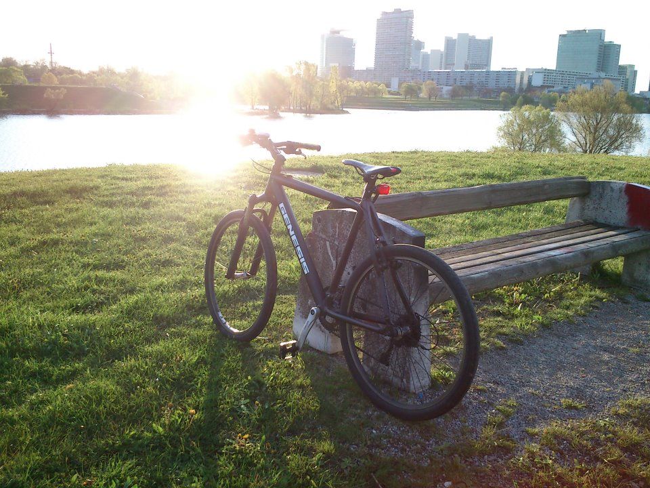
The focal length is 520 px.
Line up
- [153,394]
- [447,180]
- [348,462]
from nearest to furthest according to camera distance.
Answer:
[348,462] < [153,394] < [447,180]

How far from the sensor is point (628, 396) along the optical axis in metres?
3.13

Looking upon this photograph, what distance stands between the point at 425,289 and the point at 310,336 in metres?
1.13

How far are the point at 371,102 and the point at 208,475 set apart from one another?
250 feet

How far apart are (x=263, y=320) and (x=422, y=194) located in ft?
5.05

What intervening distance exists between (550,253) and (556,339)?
682 millimetres

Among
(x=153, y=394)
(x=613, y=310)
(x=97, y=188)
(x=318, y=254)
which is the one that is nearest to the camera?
(x=153, y=394)

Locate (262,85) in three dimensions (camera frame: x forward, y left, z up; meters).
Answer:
(37.72, 4.55, 11.49)

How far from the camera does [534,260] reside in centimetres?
388

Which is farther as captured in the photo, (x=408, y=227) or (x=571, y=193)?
(x=571, y=193)

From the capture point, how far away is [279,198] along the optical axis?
341 centimetres

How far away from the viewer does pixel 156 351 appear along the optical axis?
132 inches

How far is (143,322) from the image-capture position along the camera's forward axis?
3.79 m

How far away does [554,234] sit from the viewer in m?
4.93

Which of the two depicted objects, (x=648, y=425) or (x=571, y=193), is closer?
(x=648, y=425)

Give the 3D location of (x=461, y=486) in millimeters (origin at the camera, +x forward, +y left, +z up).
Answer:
(2289, -602, -1068)

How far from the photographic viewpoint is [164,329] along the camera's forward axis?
3754 mm

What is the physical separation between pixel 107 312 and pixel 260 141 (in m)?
1.76

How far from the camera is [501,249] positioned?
430cm

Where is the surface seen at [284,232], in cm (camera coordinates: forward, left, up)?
(627, 49, 14)

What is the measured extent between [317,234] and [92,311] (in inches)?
75.6

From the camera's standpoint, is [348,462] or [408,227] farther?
[408,227]

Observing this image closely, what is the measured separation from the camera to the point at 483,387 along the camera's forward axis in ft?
10.3
